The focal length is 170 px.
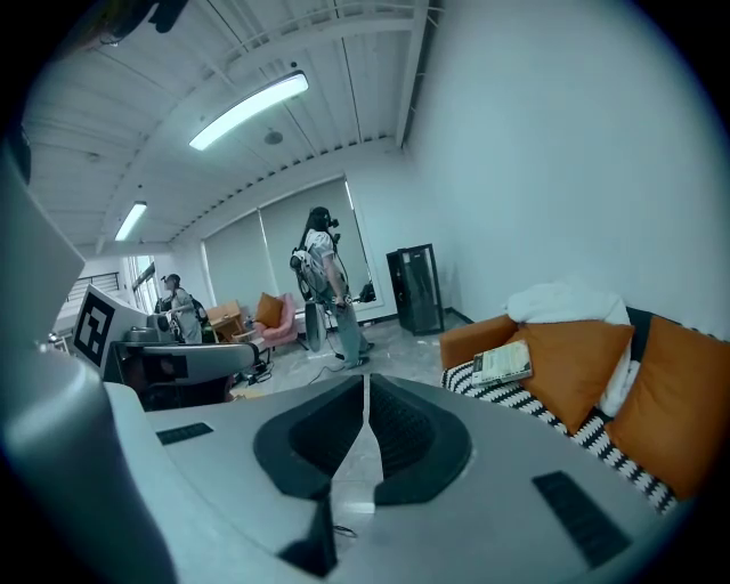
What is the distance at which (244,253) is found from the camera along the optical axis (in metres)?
2.905

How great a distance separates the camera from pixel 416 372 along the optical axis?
1365 mm

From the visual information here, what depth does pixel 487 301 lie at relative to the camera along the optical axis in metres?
1.384

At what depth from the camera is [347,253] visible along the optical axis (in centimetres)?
277.4

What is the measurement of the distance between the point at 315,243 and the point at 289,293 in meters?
1.697

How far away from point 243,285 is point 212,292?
3.134ft

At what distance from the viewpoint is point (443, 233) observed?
2.026 m

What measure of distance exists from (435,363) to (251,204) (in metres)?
3.690

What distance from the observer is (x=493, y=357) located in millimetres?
628

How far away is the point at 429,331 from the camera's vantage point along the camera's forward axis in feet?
6.425

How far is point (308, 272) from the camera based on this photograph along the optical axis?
55.06 inches

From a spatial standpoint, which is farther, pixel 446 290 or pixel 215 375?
pixel 446 290

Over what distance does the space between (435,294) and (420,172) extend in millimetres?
1709

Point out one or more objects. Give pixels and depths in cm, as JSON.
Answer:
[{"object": "book", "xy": [503, 364], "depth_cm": 55.7}]

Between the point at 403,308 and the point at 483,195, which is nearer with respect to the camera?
the point at 483,195

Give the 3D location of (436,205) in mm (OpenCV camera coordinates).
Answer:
(878, -1079, 1956)

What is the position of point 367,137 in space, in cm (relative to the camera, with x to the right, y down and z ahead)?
(2.2, -236.0, 212.5)

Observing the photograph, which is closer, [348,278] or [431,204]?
[431,204]
